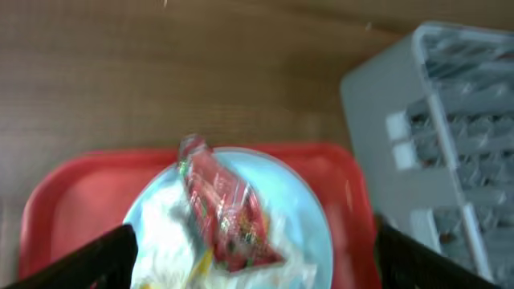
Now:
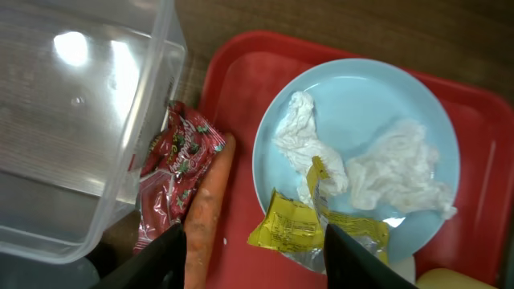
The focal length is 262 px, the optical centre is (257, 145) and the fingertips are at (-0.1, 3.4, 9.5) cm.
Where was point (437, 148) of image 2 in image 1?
[296, 200]
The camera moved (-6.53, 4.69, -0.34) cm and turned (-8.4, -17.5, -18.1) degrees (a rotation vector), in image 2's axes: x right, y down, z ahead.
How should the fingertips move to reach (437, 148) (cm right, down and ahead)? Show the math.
Same point in image 1: (296, 200)
Lens distortion: small
Corrected for the turn = (296, 200) rotated by (8.4, 17.5, 18.1) degrees = (366, 187)
Parallax in x = 366 − 437 = -71 px
Pixels from centre = 366 − 257 = 109 px
Depth = (focal length × move right − pixels from centre × move ahead) / parallax = (262 × (-6.53) − 109 × (-0.34)) / (-71) = (-1710.86 − (-37.06)) / (-71) = -1673.8 / (-71) = 23.6 cm
Right of the camera ≈ 16.5 cm
Down from the camera ≈ 0.2 cm
Offset = (right, down, depth) − fingertips = (16.5, 0.2, 23.6) − (-0.1, 3.4, 9.5) = (16.6, -3.2, 14.1) cm
If I closed now, would that point be between the fingertips? no
